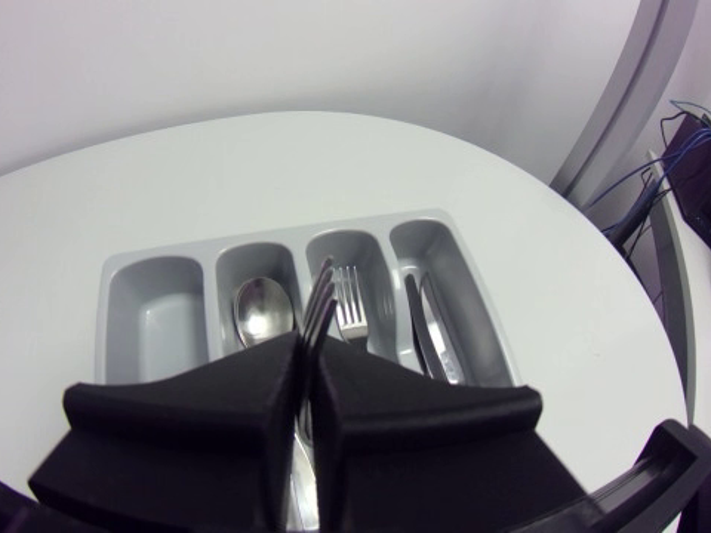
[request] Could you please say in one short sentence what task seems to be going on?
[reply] The gripper seems to be sorting cutlery into a tray.
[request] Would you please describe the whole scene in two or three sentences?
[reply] A grey cutlery tray with four compartments sits on a white table with a rounded edge. From left to right, its compartments show nothing, a spoon, a fork, and knives, while a dark gripper in the foreground holds another fork. A pale wall stands behind the table, and some cables and a dark object are visible at the right.
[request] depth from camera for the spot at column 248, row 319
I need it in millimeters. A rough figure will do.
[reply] 238
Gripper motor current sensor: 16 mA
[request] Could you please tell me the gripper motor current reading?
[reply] 16 mA
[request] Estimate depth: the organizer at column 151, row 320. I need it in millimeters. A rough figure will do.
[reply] 244
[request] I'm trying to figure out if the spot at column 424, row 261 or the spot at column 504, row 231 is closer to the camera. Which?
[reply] spot at column 424, row 261
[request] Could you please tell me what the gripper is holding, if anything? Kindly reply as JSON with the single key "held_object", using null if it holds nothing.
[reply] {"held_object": "fork"}
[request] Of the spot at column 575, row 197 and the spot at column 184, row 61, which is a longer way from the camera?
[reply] spot at column 575, row 197
